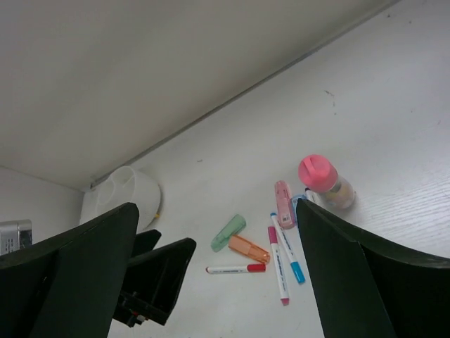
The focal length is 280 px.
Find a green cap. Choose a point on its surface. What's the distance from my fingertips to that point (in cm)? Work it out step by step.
Where the fingertips would meet: at (216, 207), depth ≈ 14.9 cm
Green cap: at (228, 232), depth ≈ 52.1 cm
Forward = object depth - fingertip depth = 52.1 - 14.9 = 37.2 cm
Right of the fingertips ≈ 0.9 cm
Down from the fingertips ≈ 9.5 cm
Total distance = √(forward² + right² + down²) = √(37.2² + 0.9² + 9.5²) = 38.4 cm
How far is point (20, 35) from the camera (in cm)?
51.5
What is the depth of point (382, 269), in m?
0.068
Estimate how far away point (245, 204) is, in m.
0.534
